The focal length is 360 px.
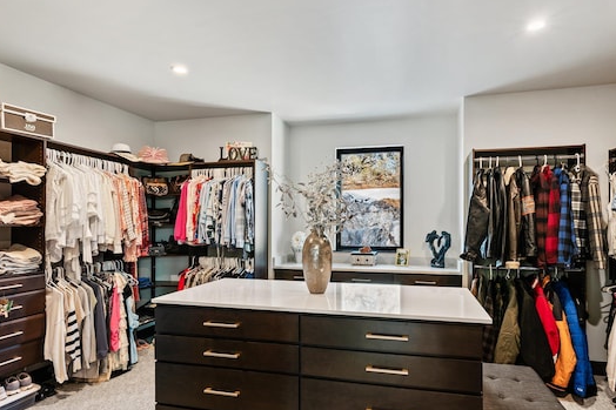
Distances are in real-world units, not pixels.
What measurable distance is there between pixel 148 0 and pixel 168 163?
2276 millimetres

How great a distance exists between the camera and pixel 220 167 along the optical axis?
4.09 m

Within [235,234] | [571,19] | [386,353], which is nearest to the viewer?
[386,353]

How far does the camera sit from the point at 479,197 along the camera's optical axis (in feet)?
10.3

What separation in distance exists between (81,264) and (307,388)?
2.67 m

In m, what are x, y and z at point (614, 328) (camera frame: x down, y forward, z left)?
(0.92, 2.51, -2.28)

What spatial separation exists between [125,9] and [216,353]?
6.62ft

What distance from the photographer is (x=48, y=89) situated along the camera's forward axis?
3.35 metres

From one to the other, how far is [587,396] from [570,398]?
12cm

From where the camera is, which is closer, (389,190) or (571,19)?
(571,19)

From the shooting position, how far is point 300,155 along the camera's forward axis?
467 cm

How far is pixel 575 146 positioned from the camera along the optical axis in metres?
3.08

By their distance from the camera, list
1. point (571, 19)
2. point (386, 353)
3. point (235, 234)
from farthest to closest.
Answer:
point (235, 234), point (571, 19), point (386, 353)

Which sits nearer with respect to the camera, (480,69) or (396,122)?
(480,69)

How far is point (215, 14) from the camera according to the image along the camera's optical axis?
223 cm

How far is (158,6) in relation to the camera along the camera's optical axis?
2.16 metres

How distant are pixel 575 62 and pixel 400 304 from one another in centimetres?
247

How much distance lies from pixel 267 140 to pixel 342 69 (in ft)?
4.99

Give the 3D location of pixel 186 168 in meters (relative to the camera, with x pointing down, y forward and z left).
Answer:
(-0.42, 4.30, 1.41)

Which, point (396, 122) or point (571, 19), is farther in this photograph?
point (396, 122)

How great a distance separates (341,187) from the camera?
4.42m

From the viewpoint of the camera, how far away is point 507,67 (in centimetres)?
283

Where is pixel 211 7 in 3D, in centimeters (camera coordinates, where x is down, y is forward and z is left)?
(-114, 216, 56)
